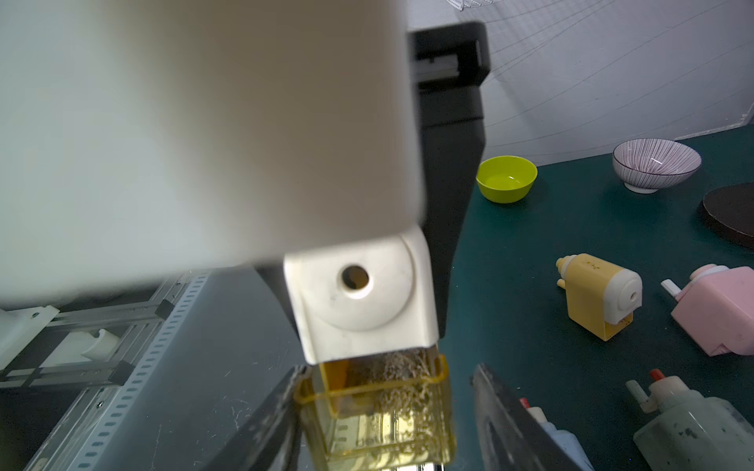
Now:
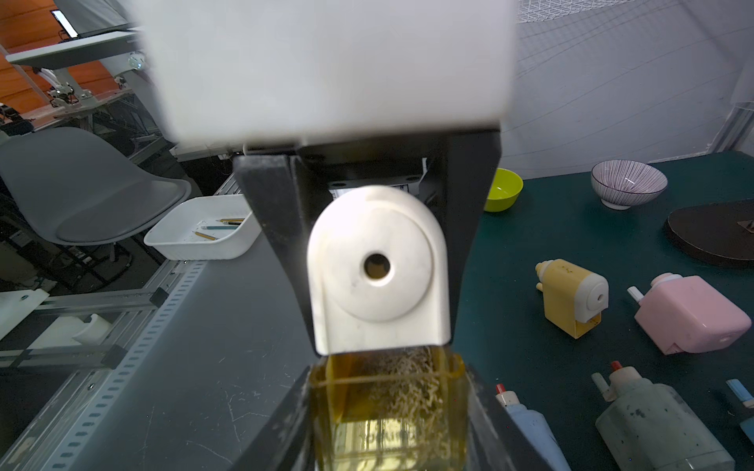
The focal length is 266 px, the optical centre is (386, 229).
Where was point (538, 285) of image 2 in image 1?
[560, 282]
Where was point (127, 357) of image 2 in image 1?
[135, 373]
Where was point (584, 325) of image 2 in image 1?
[615, 326]
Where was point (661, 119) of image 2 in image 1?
[690, 90]
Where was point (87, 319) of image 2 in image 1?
[96, 334]
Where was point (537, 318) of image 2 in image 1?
[559, 319]
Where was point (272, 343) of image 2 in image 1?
[278, 354]
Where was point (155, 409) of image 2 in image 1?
[162, 427]
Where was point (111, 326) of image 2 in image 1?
[119, 340]
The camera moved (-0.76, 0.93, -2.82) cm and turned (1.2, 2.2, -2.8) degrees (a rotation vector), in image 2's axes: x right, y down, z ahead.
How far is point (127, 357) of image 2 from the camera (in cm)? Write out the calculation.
Match in image 1: (135, 373)
Lens distortion: small, but non-square pixels can throw off triangulation
Depth by eye ≈ 45.4 cm
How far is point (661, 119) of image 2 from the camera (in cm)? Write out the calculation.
Match in image 1: (690, 90)
Lens distortion: small, but non-square pixels can throw off triangulation
Depth by eye ≈ 56.3 cm
